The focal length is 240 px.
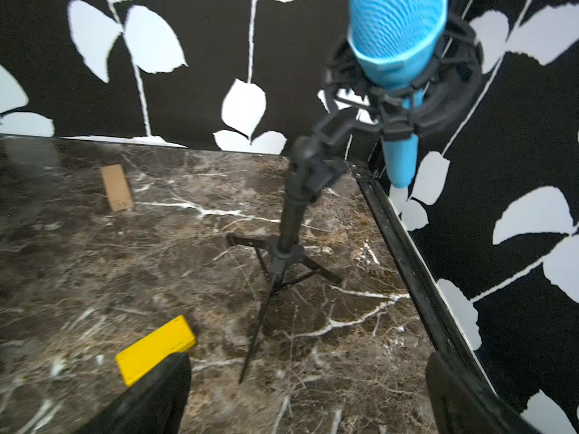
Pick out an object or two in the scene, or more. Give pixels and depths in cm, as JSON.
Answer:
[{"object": "yellow block", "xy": [155, 349], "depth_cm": 23.1}, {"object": "microphone stand", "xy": [292, 211], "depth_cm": 18.3}]

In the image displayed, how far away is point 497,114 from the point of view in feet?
1.088

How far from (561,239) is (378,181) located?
32.6cm

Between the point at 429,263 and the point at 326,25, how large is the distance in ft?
1.339

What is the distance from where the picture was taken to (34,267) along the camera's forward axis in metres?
0.276

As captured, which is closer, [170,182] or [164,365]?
[164,365]

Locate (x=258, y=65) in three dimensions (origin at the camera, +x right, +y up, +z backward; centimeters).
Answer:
(-4.6, 22.1, -39.1)

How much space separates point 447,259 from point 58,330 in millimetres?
521

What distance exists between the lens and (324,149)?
0.143 m

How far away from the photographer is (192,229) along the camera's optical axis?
13.42 inches

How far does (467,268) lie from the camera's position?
0.369 meters

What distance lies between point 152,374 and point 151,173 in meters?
0.377

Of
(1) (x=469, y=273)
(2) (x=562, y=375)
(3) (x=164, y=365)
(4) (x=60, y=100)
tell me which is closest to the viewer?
(3) (x=164, y=365)

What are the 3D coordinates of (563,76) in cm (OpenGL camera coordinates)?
(31.7, 15.2, -26.4)

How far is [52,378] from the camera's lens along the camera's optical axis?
0.718ft

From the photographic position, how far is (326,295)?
31.2 cm

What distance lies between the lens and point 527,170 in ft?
0.972

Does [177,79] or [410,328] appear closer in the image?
[410,328]
